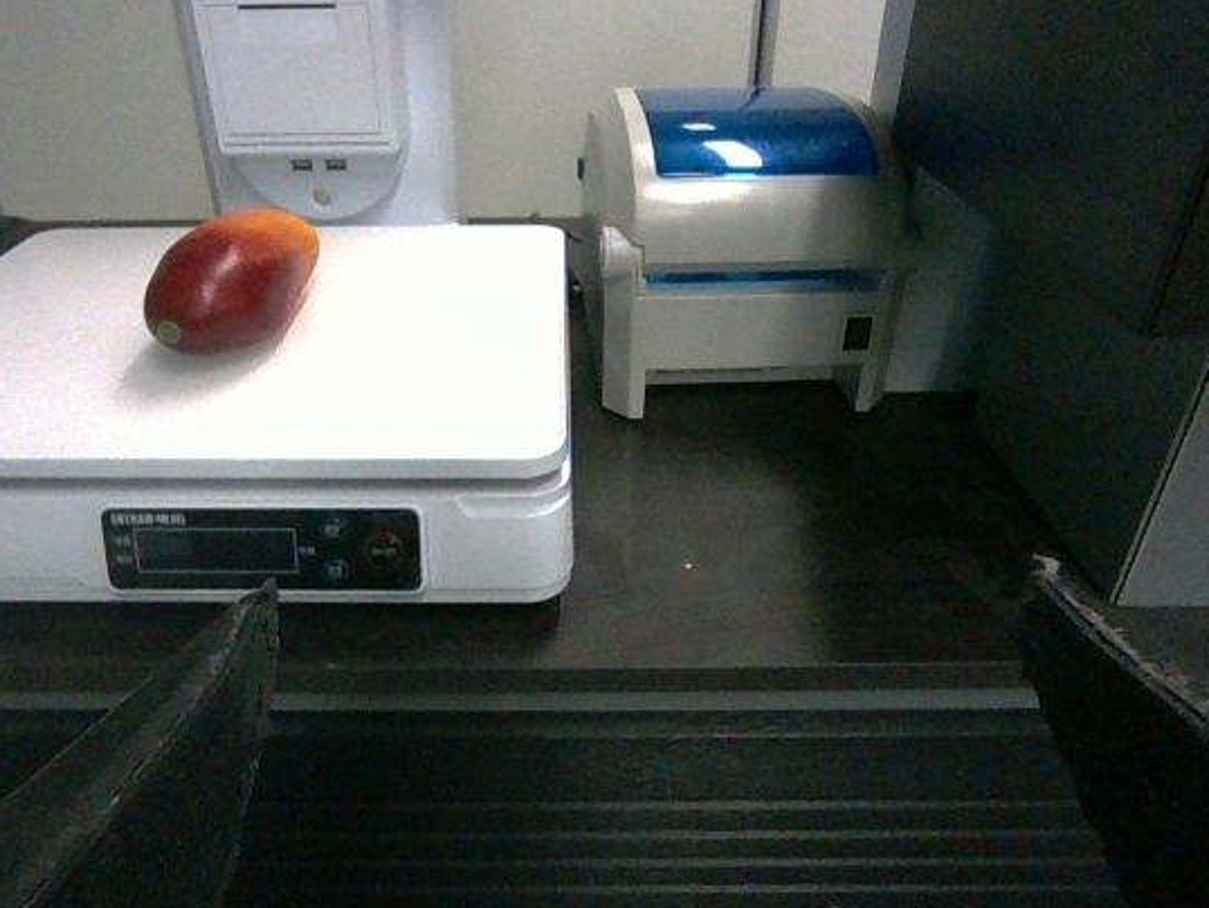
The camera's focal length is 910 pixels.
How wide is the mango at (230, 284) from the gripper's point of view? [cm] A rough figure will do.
7
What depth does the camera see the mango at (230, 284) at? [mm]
411
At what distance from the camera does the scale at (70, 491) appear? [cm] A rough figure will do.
37
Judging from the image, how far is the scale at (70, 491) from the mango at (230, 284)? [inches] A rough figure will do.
4
